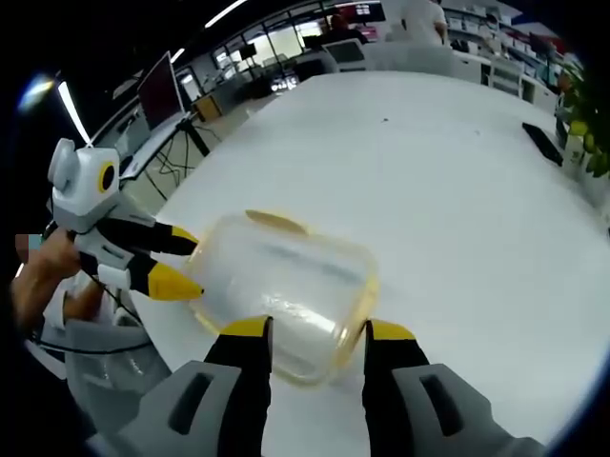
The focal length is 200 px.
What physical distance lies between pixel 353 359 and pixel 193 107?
5490mm

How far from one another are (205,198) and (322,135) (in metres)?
0.281

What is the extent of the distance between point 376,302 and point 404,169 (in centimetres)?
19.8

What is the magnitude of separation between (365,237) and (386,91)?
0.525 m

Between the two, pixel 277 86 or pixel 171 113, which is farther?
pixel 277 86

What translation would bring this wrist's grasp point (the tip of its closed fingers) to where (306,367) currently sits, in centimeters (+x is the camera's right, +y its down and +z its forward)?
(-1.7, 5.6, 1.2)

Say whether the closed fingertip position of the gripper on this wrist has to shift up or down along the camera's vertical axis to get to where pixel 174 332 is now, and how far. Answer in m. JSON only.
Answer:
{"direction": "down", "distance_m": 0.094}

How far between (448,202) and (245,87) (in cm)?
534.0

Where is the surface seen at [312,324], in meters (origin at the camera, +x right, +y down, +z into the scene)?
(-0.001, 0.078, 0.157)

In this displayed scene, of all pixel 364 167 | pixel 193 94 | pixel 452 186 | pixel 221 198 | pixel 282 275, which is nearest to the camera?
pixel 282 275

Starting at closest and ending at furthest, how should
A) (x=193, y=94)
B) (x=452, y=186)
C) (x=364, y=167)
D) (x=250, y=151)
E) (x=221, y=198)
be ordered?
(x=452, y=186) < (x=364, y=167) < (x=221, y=198) < (x=250, y=151) < (x=193, y=94)

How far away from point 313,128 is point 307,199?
234mm

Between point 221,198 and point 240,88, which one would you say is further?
point 240,88

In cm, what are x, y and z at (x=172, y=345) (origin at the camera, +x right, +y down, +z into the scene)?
(-20.5, 16.6, 20.7)

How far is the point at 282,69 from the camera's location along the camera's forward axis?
354.2cm

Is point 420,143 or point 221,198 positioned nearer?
point 420,143

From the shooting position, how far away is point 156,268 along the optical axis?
0.400ft

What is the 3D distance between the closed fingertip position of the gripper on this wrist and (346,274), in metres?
0.057

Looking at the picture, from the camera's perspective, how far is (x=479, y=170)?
0.748ft

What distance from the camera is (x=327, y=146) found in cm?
35.7

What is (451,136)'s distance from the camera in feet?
0.948

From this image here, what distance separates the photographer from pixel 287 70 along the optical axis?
354.2 centimetres

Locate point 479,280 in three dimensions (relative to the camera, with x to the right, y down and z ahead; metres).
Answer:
(0.175, 0.051, 0.154)

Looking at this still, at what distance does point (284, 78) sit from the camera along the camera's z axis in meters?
3.623

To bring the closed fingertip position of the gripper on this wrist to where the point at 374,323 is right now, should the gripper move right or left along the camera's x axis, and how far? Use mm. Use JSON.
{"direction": "right", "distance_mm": 21}

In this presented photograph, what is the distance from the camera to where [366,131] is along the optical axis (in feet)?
1.163

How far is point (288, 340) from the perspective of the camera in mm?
154
